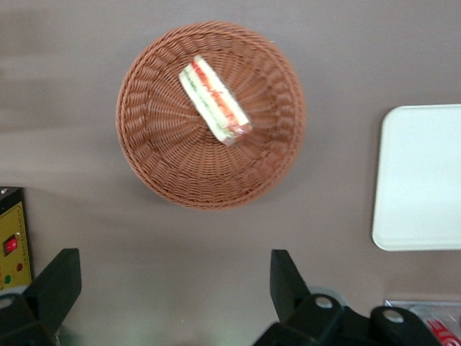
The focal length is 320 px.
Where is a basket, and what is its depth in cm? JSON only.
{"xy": [158, 137], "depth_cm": 55.3}
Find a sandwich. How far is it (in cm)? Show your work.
Position in the image: (215, 100)
Opposite edges: (197, 111), (228, 89)
Span in the image = √((228 - 197)² + (111 - 89)²) = 38 px
Physical span ≈ 5.4 cm
Distance from the camera = focal length · physical span / span in the image = 320 · 5.4 / 38 = 45.5 cm
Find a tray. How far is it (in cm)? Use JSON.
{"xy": [424, 180], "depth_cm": 56.6}
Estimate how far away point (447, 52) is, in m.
0.516
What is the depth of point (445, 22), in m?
0.506
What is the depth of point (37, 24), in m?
0.527
